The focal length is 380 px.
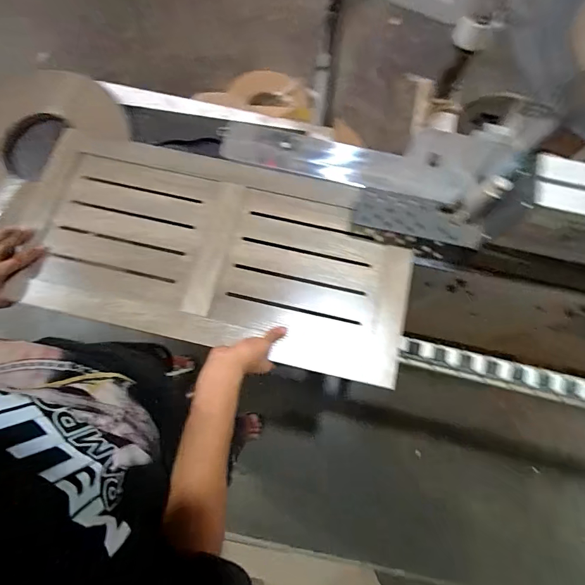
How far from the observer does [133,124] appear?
90.2cm

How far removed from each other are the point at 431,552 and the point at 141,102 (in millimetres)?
1780

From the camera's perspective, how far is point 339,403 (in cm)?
165.4

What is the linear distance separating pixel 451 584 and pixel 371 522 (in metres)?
0.335

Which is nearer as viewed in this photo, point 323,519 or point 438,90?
point 438,90

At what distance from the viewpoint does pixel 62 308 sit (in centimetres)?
67.6

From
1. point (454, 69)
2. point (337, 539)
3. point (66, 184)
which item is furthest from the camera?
point (337, 539)

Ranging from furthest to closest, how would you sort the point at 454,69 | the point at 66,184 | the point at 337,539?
the point at 337,539, the point at 454,69, the point at 66,184

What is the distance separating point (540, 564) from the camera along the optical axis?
1595 mm

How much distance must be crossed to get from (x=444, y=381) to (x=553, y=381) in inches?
36.22

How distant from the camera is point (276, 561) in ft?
4.128

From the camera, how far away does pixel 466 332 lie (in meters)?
1.147

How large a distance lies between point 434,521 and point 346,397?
58.6 centimetres

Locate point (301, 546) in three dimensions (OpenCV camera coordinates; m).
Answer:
(0.032, 0.966, 1.442)

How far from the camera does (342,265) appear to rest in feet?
2.404

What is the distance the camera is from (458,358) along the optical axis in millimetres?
740

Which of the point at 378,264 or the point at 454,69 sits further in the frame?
the point at 454,69

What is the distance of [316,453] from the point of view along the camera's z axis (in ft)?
5.223

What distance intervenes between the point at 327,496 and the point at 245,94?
6.097 feet

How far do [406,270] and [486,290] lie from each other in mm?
264

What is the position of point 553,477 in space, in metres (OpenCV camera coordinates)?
(1.083, 0.770, 1.578)

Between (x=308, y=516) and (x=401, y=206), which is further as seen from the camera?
(x=308, y=516)

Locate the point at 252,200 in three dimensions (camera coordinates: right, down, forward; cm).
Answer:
(-8.2, -18.7, 77.0)
